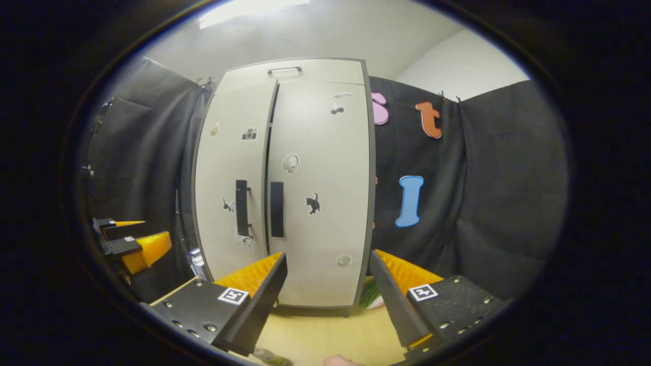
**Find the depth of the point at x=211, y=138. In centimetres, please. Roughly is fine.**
35 cm

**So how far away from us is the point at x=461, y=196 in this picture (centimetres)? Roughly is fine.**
77 cm

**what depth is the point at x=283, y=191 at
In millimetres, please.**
376 mm

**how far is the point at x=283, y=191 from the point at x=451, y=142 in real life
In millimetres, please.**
1025 mm

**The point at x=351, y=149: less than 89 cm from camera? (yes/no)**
Yes

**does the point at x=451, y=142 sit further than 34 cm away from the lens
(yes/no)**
Yes

